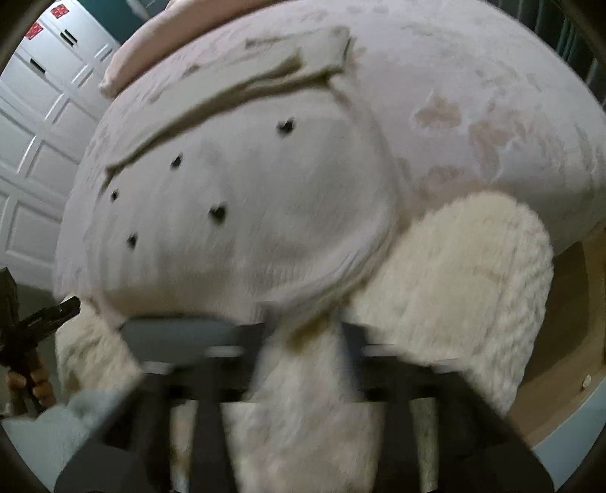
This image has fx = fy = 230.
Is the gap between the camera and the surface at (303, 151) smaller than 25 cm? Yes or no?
yes
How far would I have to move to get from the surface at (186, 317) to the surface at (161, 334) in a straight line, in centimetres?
5.1
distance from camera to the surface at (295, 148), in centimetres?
20.4
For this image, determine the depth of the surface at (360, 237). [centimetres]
18.1
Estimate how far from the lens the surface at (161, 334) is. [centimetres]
23.5
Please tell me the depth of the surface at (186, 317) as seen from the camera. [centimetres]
23.1
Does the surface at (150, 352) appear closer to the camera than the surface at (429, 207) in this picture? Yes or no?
no
